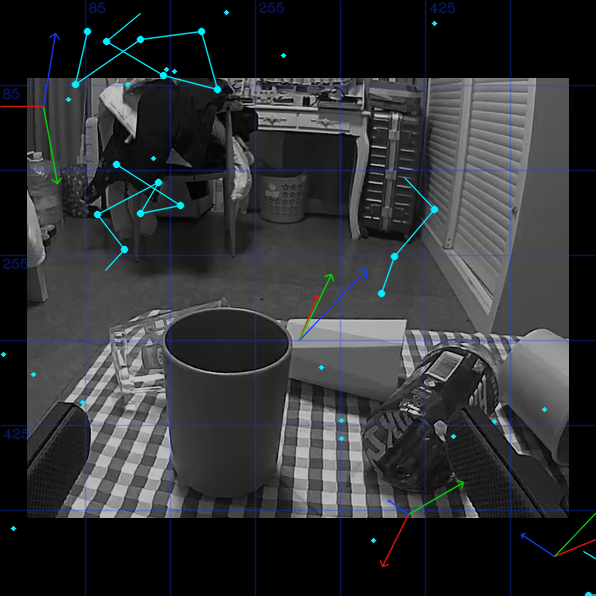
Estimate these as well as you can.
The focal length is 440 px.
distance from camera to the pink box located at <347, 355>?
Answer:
Along the camera's viewing axis, the pink box located at <347, 355> is 33 cm out.
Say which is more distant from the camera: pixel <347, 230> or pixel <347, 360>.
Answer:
Comparing pixel <347, 230> with pixel <347, 360>, the object at greater depth is pixel <347, 230>.
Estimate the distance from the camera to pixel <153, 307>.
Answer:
Pixel <153, 307> is at a depth of 154 cm.
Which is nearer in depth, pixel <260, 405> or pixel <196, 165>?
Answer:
Out of pixel <260, 405> and pixel <196, 165>, closest to the camera is pixel <260, 405>.
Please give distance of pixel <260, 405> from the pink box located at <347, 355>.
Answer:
Measured point to point, pixel <260, 405> and the pink box located at <347, 355> are 13 cm apart.
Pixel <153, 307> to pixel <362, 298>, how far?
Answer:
The Euclidean distance from pixel <153, 307> to pixel <362, 298> measures 81 cm.
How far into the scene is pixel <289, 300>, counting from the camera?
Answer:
The range from the camera to pixel <289, 300> is 168 cm.
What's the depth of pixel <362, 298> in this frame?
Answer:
The camera's distance to pixel <362, 298> comes out to 174 cm.
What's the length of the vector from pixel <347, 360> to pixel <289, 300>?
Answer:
The straight-line distance between pixel <347, 360> and pixel <289, 300> is 135 cm.
